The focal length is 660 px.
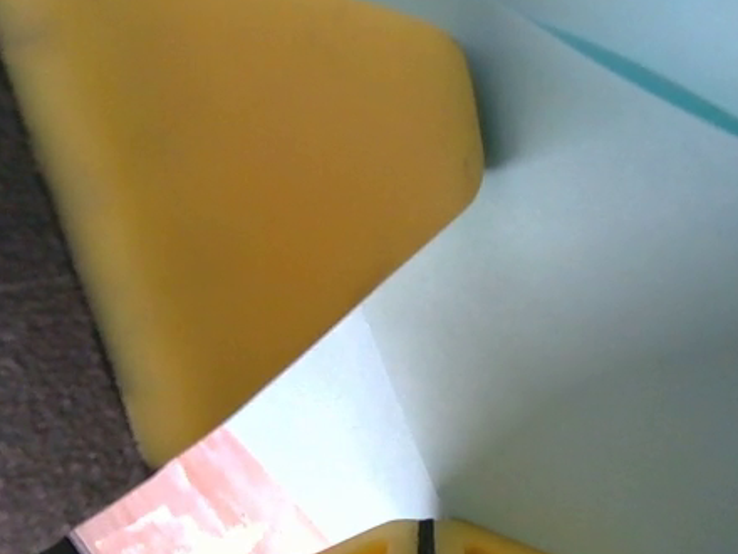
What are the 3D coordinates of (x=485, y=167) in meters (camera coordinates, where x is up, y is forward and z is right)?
(0.011, 0.068, 0.012)

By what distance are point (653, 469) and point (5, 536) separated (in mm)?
55

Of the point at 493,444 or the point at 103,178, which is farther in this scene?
the point at 493,444

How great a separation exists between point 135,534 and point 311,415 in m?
0.152

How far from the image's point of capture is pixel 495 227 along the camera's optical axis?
0.069m

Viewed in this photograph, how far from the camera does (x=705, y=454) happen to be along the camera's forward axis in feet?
0.189

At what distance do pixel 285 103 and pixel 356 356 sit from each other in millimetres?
55

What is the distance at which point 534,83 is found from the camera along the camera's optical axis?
0.199 ft

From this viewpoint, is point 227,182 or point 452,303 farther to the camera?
point 452,303

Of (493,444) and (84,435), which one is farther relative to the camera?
(493,444)

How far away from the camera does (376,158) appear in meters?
0.052

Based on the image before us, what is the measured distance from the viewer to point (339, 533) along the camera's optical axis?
0.116 m

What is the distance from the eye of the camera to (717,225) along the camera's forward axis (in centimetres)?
5.1

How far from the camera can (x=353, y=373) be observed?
9.8cm

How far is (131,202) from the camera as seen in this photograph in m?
0.040

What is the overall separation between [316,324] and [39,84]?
0.023 m

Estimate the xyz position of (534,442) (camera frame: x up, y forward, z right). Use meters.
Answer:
(-0.019, 0.074, 0.019)

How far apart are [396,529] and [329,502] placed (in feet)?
0.113

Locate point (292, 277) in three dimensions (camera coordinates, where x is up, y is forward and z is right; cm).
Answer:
(0.0, 4.7, -0.5)

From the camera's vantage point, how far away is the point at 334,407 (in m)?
0.105

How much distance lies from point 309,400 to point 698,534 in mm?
65
